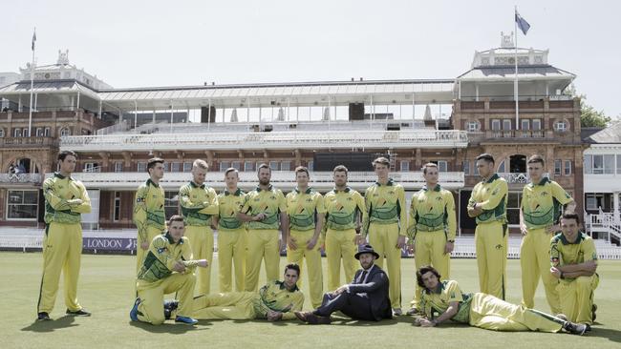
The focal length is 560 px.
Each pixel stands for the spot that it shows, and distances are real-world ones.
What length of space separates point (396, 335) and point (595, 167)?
39639 millimetres

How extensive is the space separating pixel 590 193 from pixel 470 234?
10.2 metres

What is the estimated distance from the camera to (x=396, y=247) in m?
9.30

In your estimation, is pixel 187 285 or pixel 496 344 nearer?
pixel 496 344

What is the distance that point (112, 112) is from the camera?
5359cm

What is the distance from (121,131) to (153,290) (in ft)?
145

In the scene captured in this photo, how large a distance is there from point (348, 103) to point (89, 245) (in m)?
25.4

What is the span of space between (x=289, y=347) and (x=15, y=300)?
6293 mm

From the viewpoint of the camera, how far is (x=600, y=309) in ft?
30.6

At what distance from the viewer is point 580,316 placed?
7496 millimetres

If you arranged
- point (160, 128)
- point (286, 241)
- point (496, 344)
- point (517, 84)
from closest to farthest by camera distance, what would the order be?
point (496, 344) → point (286, 241) → point (517, 84) → point (160, 128)

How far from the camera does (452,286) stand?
25.7 feet

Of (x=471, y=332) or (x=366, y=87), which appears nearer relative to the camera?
(x=471, y=332)

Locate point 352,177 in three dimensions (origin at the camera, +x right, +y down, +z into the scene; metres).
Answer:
(2.83, 0.23, 38.25)

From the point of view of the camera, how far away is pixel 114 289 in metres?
12.0

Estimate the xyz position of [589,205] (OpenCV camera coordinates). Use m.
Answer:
(20.57, 2.29, 41.41)

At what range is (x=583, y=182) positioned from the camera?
131 feet

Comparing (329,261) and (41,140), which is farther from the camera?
(41,140)

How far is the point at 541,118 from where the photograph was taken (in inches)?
1629

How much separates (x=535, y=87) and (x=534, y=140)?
6.31 meters

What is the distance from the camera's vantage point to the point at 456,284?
7.87 metres

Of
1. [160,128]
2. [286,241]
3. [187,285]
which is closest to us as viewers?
[187,285]

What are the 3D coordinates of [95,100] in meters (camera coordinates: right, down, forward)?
(-19.45, -6.68, 50.78)
